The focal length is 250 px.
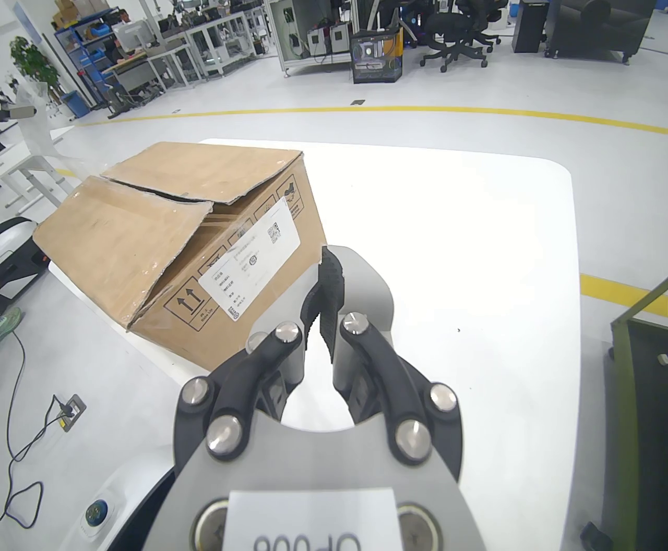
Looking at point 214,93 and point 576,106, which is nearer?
point 576,106

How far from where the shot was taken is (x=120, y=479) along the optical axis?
0.509 metres

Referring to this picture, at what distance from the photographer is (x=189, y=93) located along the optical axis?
12.913 ft

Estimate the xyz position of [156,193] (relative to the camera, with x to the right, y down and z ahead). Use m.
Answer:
(-0.194, -0.088, 0.290)

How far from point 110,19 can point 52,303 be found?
605.3 cm

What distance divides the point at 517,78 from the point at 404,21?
1913 mm

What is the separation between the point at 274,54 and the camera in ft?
14.510

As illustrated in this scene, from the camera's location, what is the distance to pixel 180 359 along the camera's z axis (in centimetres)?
34.5

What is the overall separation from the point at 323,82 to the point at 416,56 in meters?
1.190

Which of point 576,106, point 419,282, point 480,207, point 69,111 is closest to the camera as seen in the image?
point 419,282

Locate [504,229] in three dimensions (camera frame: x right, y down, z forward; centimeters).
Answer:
(27.0, -5.7, 35.6)

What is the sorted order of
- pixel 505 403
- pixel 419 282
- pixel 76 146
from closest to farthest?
pixel 505 403 → pixel 419 282 → pixel 76 146

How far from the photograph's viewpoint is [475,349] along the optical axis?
0.887 ft

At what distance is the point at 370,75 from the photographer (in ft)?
8.251

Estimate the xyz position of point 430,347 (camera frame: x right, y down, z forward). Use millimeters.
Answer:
(123, 90, 283)

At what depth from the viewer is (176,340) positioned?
0.220 metres

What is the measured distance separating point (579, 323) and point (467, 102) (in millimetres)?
2330

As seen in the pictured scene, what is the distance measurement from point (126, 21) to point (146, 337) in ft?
23.208

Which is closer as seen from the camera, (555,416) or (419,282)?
(555,416)

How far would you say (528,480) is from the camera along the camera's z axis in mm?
195

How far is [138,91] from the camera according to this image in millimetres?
4482

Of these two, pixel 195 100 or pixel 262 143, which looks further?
pixel 195 100

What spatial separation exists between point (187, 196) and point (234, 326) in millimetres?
148
